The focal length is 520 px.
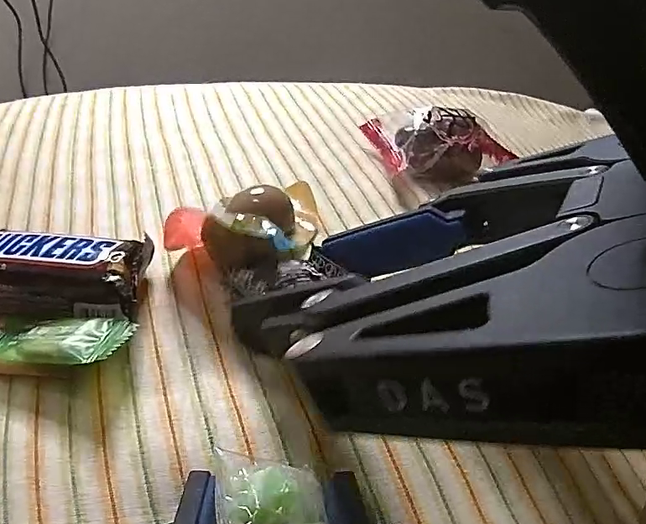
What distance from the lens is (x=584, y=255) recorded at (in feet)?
0.238

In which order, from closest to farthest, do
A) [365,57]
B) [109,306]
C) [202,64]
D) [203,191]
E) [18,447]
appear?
[18,447], [109,306], [203,191], [202,64], [365,57]

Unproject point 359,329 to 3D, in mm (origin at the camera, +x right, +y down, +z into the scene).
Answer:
(6, 12, 90)

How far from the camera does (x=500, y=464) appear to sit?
0.142 m

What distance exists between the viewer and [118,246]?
0.161 metres

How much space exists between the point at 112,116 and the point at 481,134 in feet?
0.673

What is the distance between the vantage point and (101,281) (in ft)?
0.487

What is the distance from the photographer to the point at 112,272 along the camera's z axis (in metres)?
0.151

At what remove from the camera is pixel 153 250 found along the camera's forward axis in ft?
0.596

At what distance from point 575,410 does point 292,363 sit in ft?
0.165

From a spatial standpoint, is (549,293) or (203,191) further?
(203,191)

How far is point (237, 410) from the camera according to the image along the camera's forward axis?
0.142 meters

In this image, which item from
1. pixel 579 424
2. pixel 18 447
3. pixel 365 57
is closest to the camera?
pixel 579 424

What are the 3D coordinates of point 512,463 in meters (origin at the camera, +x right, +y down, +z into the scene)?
(0.060, 0.059, 0.143)

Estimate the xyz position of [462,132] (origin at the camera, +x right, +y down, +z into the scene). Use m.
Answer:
(0.073, -0.069, 0.259)

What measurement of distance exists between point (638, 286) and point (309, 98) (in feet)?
0.983

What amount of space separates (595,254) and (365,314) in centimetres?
4.6

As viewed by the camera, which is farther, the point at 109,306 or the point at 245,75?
the point at 245,75

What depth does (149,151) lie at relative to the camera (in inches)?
9.78

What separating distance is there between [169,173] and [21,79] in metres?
0.473

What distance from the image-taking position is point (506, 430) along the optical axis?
7.1 cm

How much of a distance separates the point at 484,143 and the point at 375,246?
0.133 m

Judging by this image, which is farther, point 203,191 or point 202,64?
point 202,64
